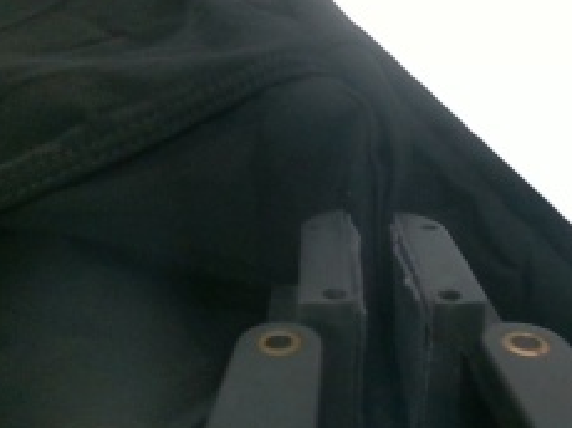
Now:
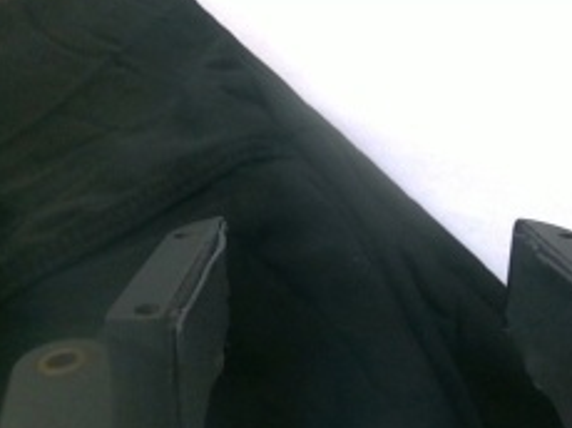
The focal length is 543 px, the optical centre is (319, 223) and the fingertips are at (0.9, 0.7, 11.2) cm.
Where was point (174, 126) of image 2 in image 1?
[194, 34]
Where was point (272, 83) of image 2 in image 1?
out of view
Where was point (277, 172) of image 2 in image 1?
[312, 91]
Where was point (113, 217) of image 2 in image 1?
[124, 133]
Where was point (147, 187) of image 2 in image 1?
[165, 103]
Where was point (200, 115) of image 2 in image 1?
[223, 24]
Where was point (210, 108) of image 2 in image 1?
[234, 16]
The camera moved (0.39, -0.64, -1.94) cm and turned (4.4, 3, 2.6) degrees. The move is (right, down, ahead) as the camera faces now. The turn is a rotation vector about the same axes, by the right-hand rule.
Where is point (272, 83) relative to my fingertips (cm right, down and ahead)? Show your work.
In image 1: out of view, so can't triangulate
Estimated depth: about 19.3 cm
Right of the camera = (x - centre x) * depth / focal length = (272 - 319) * 19.3 / 543 = -1.7 cm
Down from the camera = (y - centre y) * depth / focal length = (83 - 223) * 19.3 / 543 = -5.0 cm
From the fingertips = (right, down, depth) - fingertips = (-1.7, -5.0, 19.3) - (0.9, 0.7, 11.2) = (-2.6, -5.7, 8.1) cm
Between the fingers? no
